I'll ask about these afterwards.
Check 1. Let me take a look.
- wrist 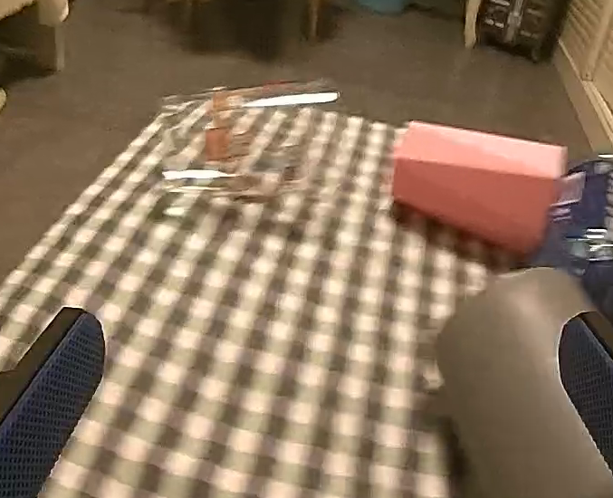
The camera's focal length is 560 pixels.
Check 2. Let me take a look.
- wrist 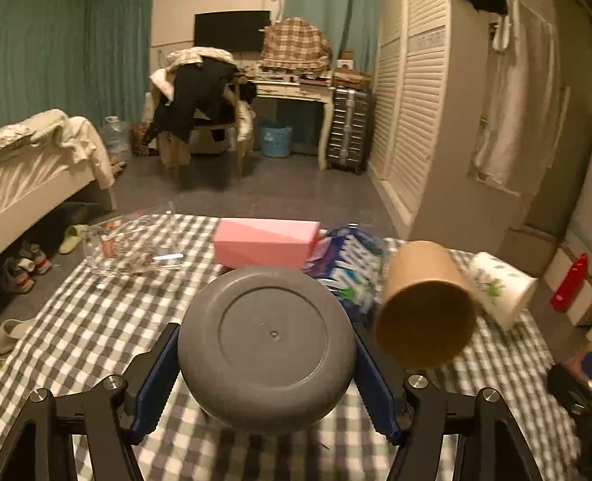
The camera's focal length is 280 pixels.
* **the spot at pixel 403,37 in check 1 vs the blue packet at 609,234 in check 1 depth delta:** 1.92 meters
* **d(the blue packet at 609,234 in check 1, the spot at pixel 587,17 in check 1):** 2.06 meters
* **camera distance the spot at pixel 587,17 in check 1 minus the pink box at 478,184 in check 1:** 1.54 meters
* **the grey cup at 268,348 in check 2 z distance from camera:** 0.08 meters
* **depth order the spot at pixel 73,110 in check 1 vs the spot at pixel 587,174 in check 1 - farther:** The spot at pixel 73,110 in check 1
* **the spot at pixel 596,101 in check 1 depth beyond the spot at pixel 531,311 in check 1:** 1.46 meters
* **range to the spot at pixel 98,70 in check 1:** 1.55 meters
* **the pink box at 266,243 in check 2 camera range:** 0.24 meters
